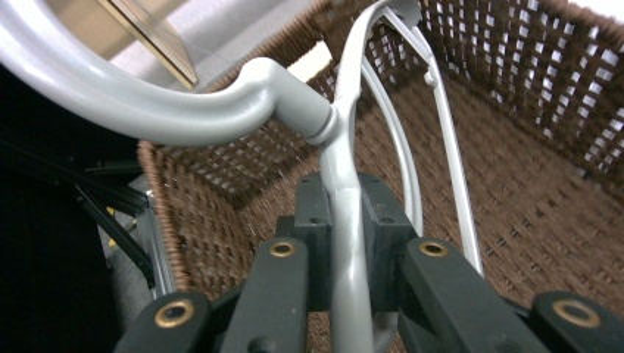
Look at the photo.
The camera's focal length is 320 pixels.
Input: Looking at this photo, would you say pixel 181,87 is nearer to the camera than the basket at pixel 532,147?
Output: no
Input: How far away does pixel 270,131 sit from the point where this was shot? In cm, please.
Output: Looks like 29.3 cm.
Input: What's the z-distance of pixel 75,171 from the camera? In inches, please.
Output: Estimated at 40.4 in.
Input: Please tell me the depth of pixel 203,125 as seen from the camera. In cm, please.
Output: About 7.2 cm from the camera.
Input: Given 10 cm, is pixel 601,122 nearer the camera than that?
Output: no
